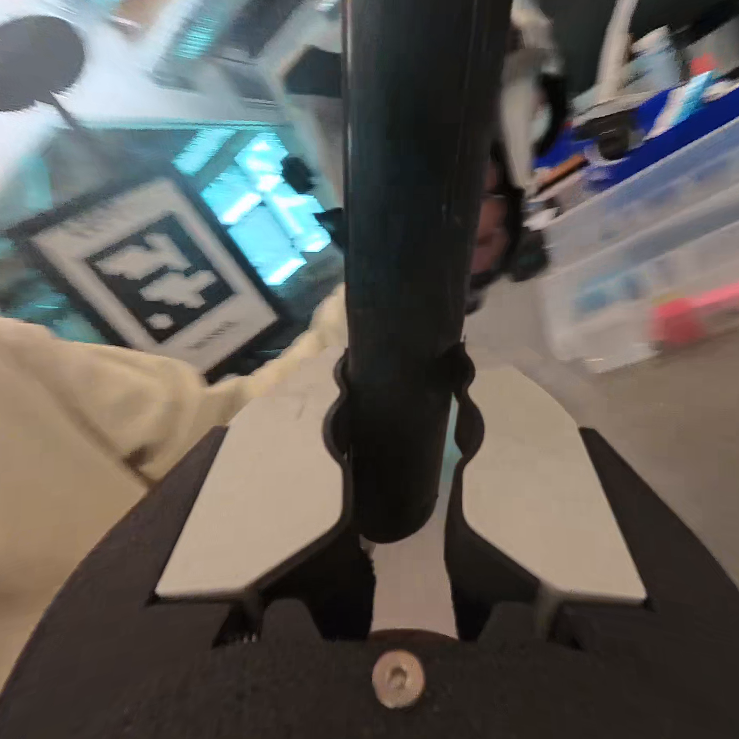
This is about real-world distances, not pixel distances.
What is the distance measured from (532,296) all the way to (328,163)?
536mm

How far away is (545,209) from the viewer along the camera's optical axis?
4.360ft

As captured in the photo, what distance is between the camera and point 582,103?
11.268ft

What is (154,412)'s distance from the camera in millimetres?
454

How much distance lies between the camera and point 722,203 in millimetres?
259

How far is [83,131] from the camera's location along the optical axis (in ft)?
5.549

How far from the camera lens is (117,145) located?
12.406 ft

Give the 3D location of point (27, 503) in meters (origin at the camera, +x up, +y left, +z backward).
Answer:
(-0.105, 0.262, -0.358)

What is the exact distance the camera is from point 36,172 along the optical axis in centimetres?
328.0

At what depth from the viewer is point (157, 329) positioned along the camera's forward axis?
2.203 ft

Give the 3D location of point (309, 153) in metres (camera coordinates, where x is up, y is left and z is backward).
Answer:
(2.431, 0.621, -4.995)

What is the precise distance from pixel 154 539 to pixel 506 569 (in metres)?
0.056

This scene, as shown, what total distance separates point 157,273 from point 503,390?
2.244 ft

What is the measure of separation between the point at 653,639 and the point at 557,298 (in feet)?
1.029

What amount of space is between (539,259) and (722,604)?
81.1 cm

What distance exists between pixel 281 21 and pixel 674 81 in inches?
167.87

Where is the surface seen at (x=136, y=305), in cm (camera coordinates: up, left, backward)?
(9.2, 33.2, -66.1)

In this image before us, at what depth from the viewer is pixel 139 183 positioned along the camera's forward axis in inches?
26.39
